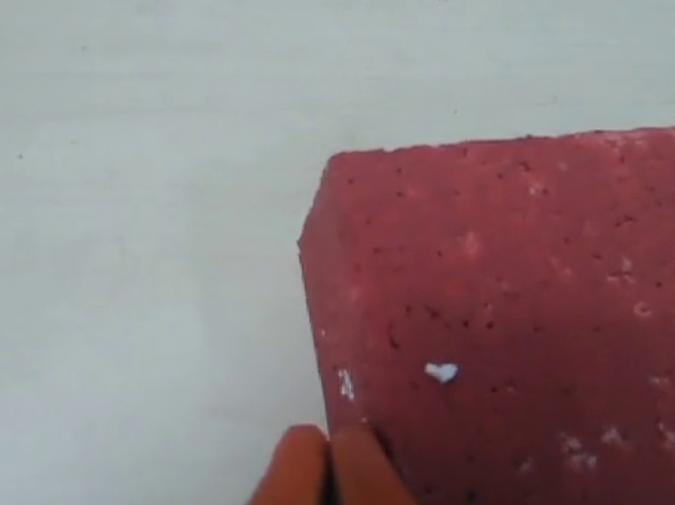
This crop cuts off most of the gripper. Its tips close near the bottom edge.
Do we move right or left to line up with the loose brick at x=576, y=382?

right

